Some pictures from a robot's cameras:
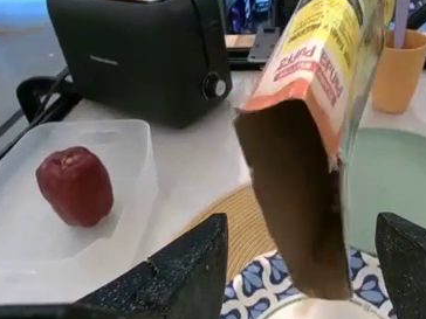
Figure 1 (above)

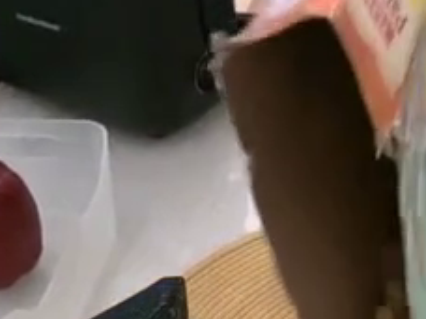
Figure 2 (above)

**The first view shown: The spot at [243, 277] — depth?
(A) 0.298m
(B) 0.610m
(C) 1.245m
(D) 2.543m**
A

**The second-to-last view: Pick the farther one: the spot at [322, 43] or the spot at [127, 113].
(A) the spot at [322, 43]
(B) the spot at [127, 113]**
B

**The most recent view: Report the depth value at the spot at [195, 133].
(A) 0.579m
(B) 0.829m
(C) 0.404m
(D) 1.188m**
A

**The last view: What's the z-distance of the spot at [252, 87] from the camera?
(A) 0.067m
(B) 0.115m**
B

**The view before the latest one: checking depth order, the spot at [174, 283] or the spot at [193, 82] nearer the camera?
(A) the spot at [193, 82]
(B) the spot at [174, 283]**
B

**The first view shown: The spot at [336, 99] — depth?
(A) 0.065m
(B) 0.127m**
B

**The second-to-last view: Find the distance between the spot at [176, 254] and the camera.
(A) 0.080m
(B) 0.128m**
A

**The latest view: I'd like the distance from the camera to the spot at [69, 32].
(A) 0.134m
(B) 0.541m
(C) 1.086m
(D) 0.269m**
B

